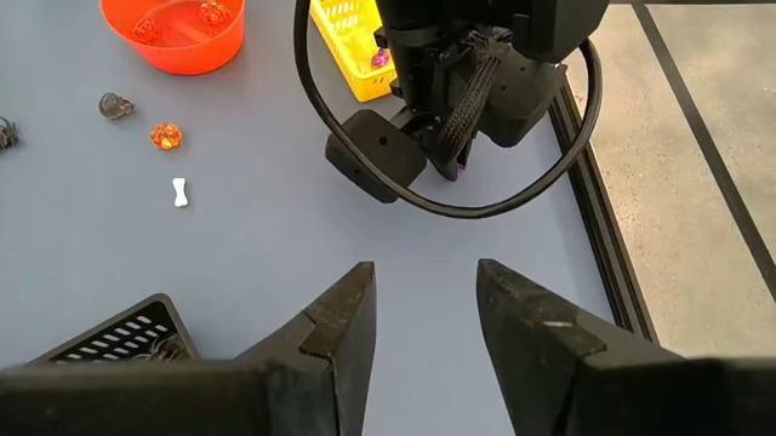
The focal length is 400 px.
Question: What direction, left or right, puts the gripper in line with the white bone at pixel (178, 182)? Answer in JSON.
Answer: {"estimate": "left"}

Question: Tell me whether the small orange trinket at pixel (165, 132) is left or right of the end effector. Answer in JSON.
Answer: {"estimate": "left"}

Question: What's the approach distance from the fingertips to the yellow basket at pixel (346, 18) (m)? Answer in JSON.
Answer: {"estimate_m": 0.351}

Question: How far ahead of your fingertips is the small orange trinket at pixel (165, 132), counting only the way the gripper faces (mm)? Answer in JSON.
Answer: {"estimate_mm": 243}

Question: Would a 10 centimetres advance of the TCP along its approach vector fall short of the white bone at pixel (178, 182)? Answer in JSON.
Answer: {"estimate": true}

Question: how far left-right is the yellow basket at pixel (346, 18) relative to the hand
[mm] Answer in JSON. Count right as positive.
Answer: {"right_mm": -50}

